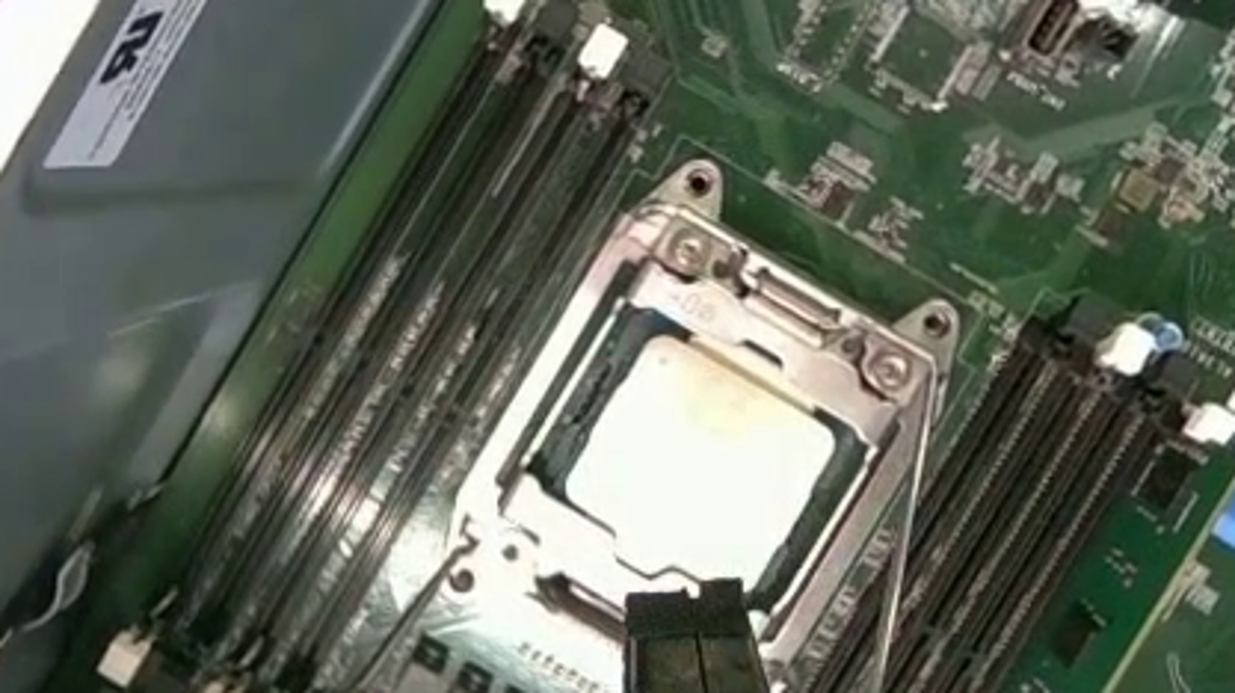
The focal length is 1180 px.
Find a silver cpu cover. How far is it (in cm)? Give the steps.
Position in the image: (718, 419)
Opposite edges: (602, 621), (804, 276)
Apparent size = √((804 - 602)² + (621 - 276)²) = 400 px
Physical size ≈ 8.0 cm
Depth = focal length × physical size / apparent size = 1180 × 8.0 / 400 = 23.6 cm
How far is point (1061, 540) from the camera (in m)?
0.235
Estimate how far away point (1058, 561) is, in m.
0.235
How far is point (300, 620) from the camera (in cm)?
23.7
